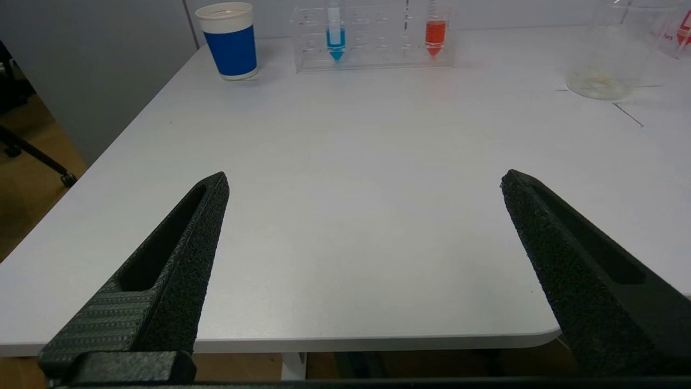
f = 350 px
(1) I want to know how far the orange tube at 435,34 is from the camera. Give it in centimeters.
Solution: 52.6 cm
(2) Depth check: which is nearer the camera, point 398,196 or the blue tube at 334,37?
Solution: Point 398,196
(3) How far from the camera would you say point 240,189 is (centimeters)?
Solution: 34.0 cm
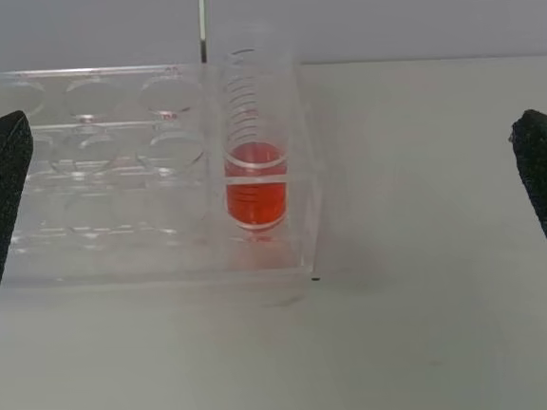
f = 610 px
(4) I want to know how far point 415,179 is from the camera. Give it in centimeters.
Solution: 37.8 cm
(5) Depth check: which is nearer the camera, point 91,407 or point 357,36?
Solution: Point 91,407
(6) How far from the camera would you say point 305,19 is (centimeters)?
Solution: 41.6 cm
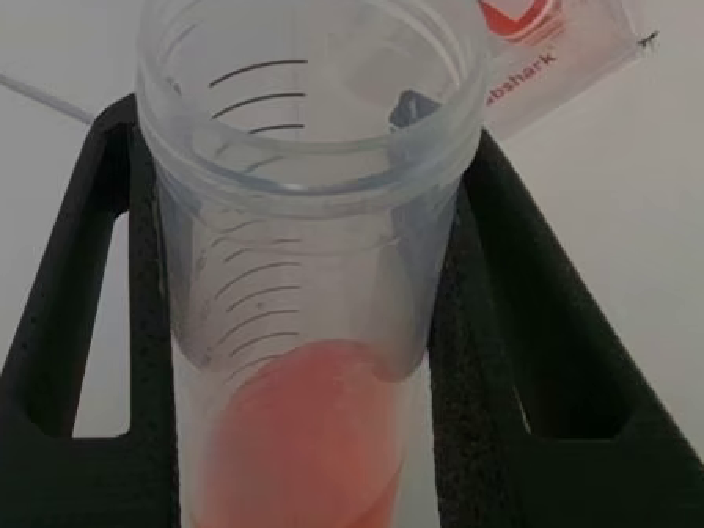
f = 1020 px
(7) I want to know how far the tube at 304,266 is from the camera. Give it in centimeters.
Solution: 10.3 cm
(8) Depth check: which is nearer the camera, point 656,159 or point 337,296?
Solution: Point 337,296
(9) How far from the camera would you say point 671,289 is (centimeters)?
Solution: 34.0 cm
